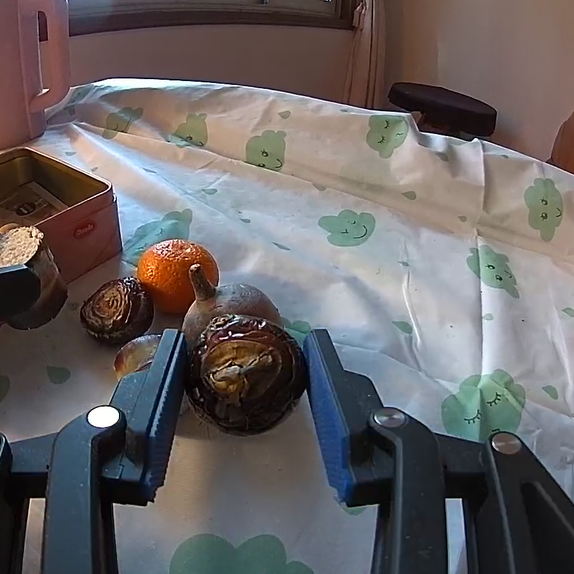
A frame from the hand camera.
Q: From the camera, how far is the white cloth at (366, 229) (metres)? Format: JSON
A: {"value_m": 0.314}
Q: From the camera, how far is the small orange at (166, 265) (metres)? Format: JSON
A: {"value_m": 0.210}
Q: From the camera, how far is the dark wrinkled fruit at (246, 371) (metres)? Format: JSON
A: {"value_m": 0.104}
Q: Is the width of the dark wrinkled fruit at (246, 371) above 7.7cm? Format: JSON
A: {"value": false}
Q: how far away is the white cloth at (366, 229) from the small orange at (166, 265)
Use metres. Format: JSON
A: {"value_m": 0.176}
